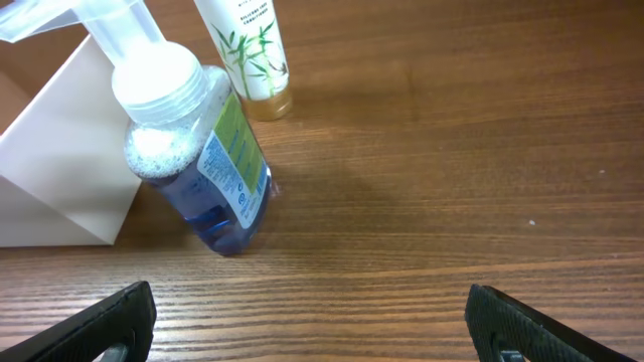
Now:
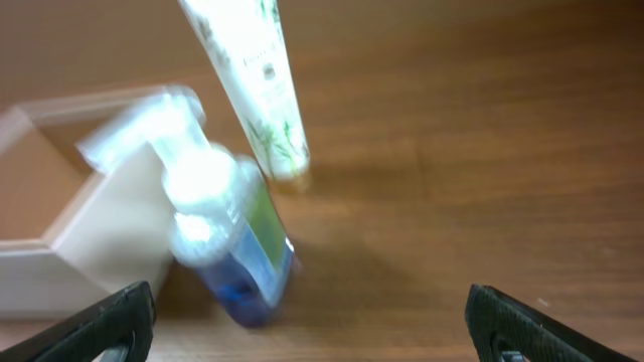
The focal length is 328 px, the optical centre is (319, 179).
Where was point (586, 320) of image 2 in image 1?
[572, 238]
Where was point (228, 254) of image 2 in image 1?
[195, 171]
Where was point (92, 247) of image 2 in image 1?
[40, 168]
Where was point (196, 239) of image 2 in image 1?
[155, 152]
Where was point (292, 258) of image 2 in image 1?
[270, 183]
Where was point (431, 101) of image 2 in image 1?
[424, 19]
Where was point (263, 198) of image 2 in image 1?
[232, 108]
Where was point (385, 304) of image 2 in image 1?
[369, 228]
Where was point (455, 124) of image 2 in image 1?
[449, 44]
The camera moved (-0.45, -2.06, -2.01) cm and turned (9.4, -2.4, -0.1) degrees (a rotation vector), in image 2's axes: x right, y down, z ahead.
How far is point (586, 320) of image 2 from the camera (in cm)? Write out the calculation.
Match in image 1: (572, 238)
Lens distortion: small
Without the rotation = (572, 238) rotated by (-9.4, 2.4, 0.1) degrees = (607, 299)
Shift in x = 607 − 586 = 21 px
Pixels from centre = 607 − 319 = 288 px
Depth = (focal length × move right − pixels from centre × move ahead) ÷ shift = (328 × (-0.45) − 288 × (-2.01)) ÷ 21 = (-147.6 − (-578.88)) ÷ 21 = 431.28 ÷ 21 = 20.5 cm
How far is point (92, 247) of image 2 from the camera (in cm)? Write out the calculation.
Match in image 1: (40, 168)
Lens distortion: small
Without the rotation = (40, 168) rotated by (-9.4, 2.4, 0.1) degrees = (61, 221)
Shift in x = 61 − 92 = -31 px
Pixels from centre = 61 − 319 = -258 px
Depth = (focal length × move right − pixels from centre × move ahead) ÷ shift = (328 × (-0.45) − (-258) × (-2.01)) ÷ (-31) = (-147.6 − 518.58) ÷ (-31) = -666.18 ÷ (-31) = 21.5 cm
